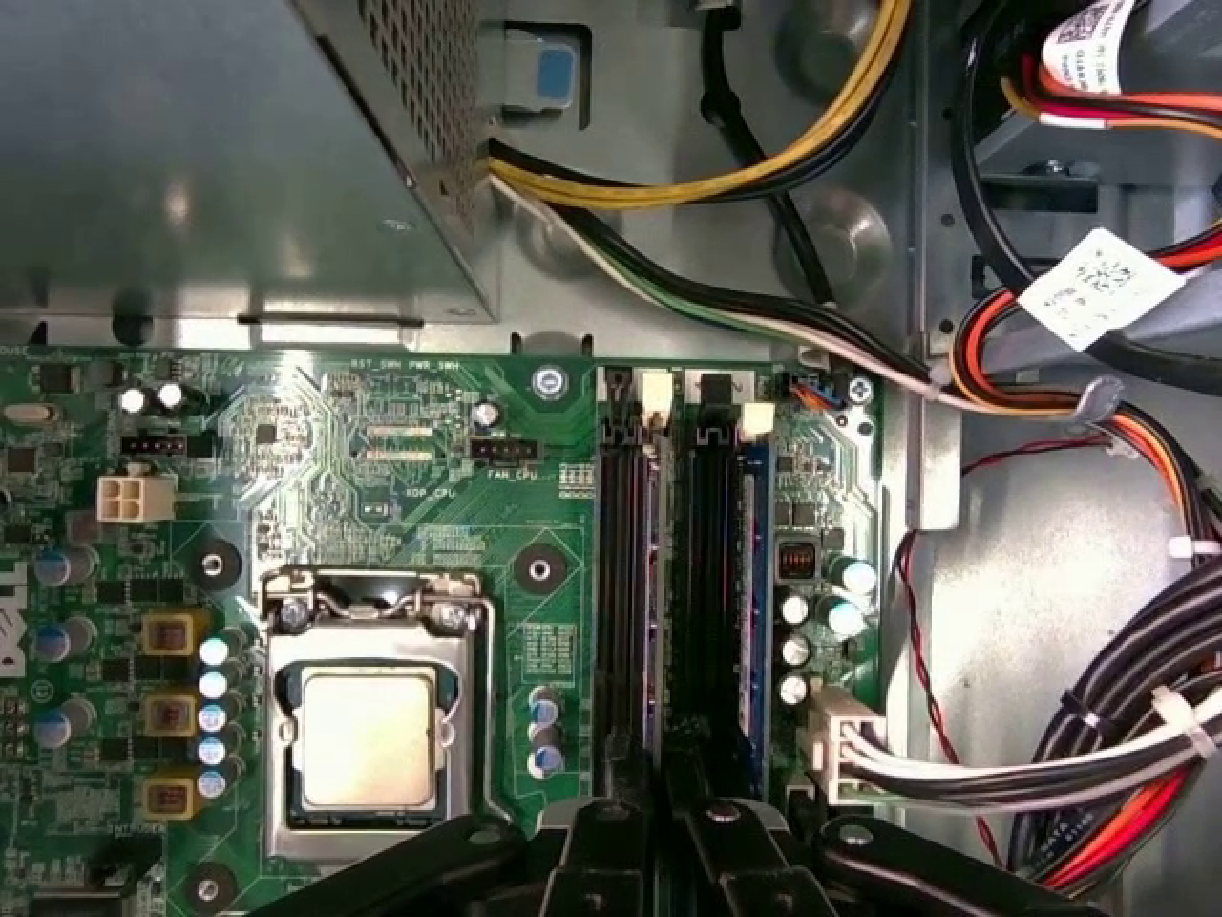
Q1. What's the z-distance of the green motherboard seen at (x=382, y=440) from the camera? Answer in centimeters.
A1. About 17.5 centimeters.

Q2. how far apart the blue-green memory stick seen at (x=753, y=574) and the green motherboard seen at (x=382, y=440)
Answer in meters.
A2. About 0.089 meters.

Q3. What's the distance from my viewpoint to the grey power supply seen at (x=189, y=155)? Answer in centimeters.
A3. About 8.5 centimeters.

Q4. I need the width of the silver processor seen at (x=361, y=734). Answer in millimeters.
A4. About 31 millimeters.

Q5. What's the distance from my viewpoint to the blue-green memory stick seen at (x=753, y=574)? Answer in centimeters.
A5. About 15.5 centimeters.

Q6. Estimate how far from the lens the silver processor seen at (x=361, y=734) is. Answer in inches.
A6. About 6.6 inches.

